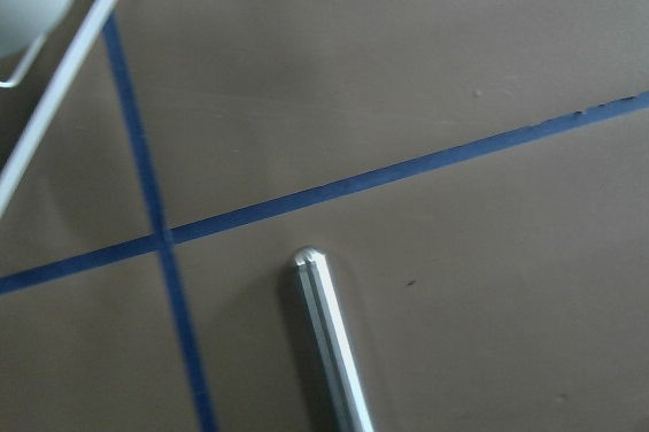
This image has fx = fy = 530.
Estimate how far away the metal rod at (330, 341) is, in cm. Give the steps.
Real span ≈ 1.7 cm
Endpoints: (318, 345), (347, 337)
Apparent span = sqrt((347 - 318)^2 + (345 - 337)^2) = 30 px
Distance = focal length * real span / apparent span = 530 * 1.7 / 30 = 30.0 cm
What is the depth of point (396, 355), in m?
0.320
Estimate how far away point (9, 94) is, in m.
0.319
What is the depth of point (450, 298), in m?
0.324
